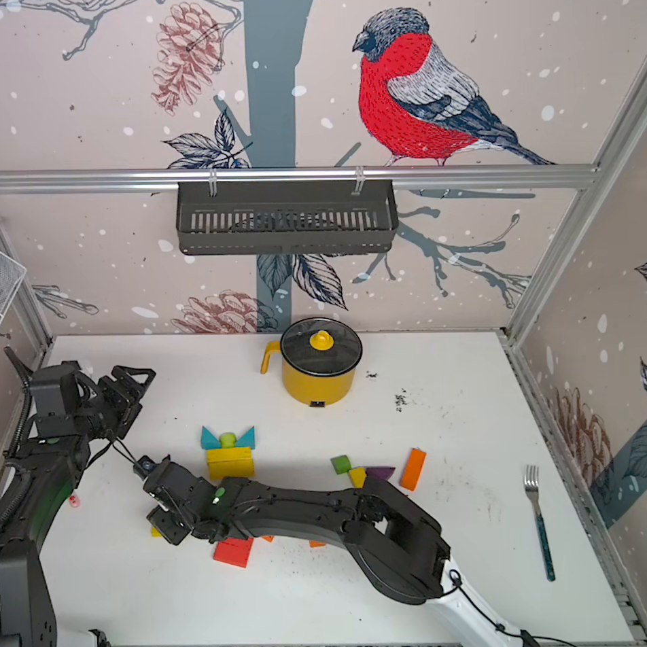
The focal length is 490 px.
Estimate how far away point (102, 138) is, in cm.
91.2
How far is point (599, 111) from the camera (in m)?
0.866
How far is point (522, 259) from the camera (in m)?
1.100
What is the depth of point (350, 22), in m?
0.788
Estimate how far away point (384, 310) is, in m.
1.219
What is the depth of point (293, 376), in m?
1.011
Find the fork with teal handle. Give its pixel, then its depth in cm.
(531, 472), 96.2 cm
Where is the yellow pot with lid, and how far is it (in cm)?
(321, 355), 110.1 cm
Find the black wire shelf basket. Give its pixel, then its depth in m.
(252, 217), 1.075 m
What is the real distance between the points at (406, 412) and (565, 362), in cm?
37.3
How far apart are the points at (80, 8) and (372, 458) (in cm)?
92.4
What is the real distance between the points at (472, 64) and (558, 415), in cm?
73.9
